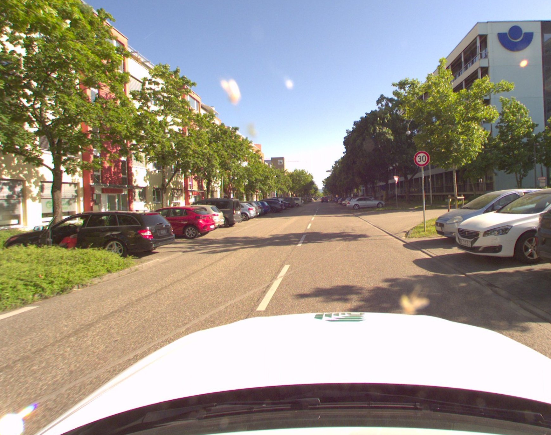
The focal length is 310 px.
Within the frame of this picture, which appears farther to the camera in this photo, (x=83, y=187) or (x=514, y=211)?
(x=83, y=187)

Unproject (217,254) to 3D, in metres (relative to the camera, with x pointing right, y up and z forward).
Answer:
(-1.61, -1.09, 10.00)

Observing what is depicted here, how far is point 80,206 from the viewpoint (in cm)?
2503

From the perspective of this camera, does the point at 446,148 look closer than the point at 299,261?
No

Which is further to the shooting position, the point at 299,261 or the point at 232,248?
the point at 232,248

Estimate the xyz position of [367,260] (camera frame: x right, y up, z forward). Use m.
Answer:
(2.28, -1.04, 7.31)

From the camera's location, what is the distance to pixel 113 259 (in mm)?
8474

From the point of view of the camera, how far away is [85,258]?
7949 mm

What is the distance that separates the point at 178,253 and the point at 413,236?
8062 mm

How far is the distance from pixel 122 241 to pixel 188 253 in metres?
1.86

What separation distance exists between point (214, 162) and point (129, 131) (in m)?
13.0

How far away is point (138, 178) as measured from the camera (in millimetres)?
31632

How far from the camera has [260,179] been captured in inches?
2084

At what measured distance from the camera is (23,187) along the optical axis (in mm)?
21079

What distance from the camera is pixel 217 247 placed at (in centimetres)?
1182

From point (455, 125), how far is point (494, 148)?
17211 millimetres

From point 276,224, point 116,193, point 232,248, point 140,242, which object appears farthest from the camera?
point 116,193

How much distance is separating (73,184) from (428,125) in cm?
2387

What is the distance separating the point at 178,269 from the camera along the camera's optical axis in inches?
328

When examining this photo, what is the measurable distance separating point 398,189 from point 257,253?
71191 mm

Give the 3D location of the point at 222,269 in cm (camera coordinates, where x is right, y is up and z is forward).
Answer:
(-114, -118, 766)

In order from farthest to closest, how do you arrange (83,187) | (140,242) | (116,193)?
(116,193) > (83,187) > (140,242)

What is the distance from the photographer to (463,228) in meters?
6.53
